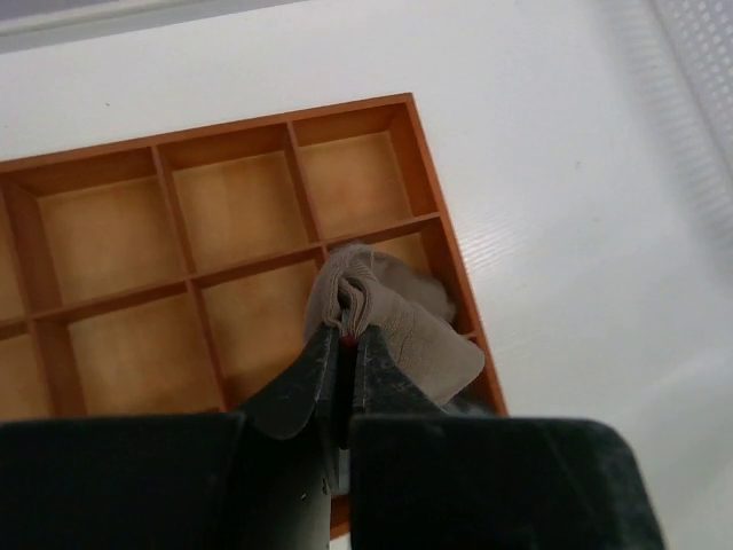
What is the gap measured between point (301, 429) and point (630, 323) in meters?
0.397

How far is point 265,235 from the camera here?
321mm

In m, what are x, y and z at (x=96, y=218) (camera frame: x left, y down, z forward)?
(0.182, -0.042, 0.297)

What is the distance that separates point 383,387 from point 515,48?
0.401 meters

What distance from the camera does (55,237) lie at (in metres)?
0.289

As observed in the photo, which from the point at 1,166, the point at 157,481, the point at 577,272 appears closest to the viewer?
the point at 157,481

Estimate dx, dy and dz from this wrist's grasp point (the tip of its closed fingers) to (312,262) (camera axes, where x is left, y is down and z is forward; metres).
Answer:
(0.036, -0.030, 0.176)

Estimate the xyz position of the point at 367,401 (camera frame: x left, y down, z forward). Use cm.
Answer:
(0.0, 2.2, 8.1)

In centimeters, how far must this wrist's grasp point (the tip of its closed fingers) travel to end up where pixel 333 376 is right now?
5.3

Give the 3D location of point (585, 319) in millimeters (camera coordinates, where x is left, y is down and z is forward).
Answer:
(-181, 32, 374)

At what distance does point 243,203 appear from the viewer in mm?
320

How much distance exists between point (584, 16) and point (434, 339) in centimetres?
41.3

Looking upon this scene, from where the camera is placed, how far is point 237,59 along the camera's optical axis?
33.5cm

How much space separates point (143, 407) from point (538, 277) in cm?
30.9

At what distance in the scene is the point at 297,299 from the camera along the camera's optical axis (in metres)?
0.320

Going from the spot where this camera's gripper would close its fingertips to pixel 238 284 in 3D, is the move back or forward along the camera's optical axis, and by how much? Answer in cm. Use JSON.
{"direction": "forward", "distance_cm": 16.3}

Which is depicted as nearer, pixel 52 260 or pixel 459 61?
pixel 52 260

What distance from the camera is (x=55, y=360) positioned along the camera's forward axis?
0.260 metres

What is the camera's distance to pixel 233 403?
0.302 m

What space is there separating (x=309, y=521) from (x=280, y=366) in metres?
0.248

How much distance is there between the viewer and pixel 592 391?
367 mm

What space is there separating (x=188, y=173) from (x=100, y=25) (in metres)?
0.124

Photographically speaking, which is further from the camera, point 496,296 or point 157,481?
point 496,296

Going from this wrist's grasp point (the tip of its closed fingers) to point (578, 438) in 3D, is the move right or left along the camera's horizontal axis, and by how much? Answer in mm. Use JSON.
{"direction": "right", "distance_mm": 21}

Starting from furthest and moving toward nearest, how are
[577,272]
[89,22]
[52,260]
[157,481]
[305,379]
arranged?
[577,272], [89,22], [52,260], [305,379], [157,481]

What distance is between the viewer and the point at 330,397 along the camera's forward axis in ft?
0.282

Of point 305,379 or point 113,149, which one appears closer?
point 305,379
